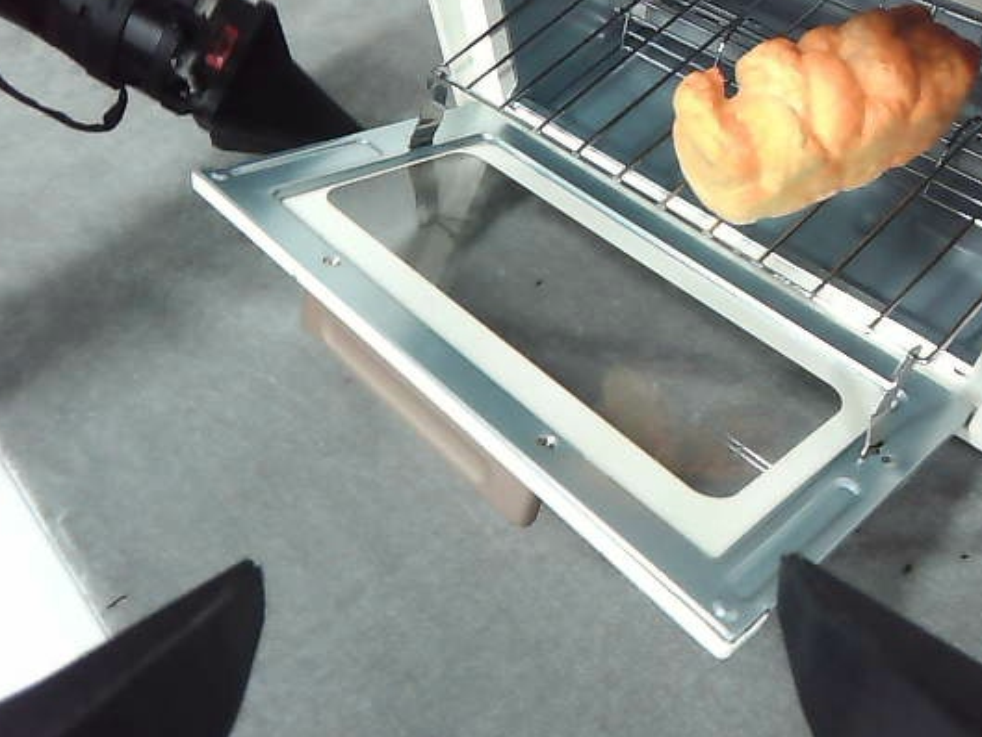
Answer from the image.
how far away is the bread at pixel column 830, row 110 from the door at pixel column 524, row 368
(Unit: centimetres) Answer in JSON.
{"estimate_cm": 13.8}
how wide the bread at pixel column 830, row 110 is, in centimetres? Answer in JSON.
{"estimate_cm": 5.8}
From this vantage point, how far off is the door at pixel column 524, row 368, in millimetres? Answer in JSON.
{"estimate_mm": 289}
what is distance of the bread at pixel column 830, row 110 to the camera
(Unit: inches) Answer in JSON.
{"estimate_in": 11.4}
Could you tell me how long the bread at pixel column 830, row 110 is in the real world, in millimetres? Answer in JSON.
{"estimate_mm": 113}
